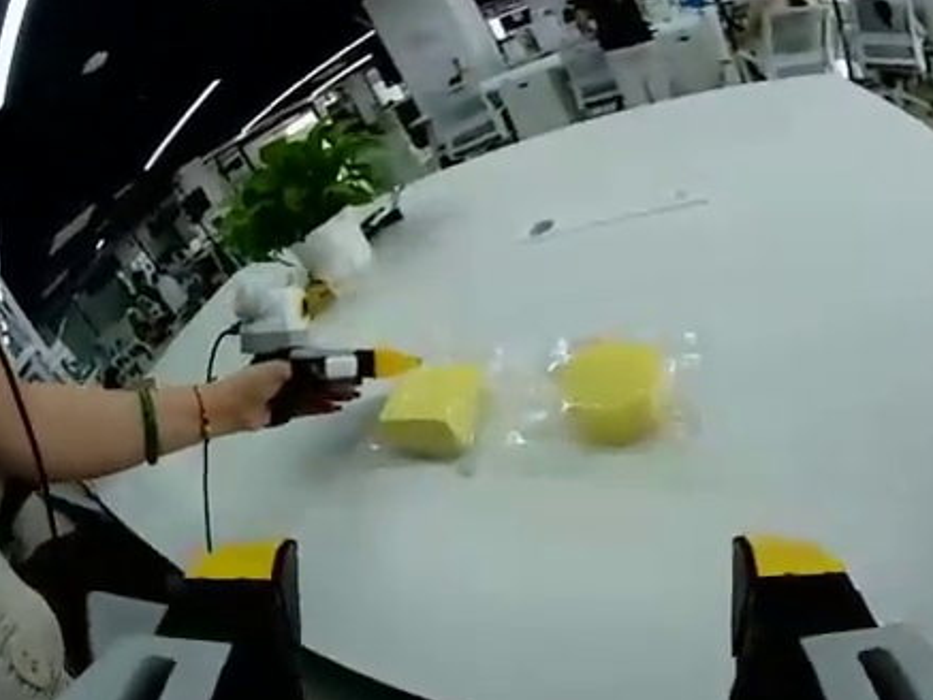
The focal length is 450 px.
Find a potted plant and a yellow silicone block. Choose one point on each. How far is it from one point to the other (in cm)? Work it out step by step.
Potted plant: at (293, 203), depth ≈ 67.7 cm
Yellow silicone block: at (432, 417), depth ≈ 37.5 cm
Gap across the image ≈ 43.3 cm
Depth gap = 67.7 − 37.5 = 30.2 cm
Total distance = √(gap across the image² + depth gap²) = √(43.3² + 30.2²) = 52.8 cm
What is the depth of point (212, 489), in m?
0.521
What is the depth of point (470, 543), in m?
0.314
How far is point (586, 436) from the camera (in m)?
0.344
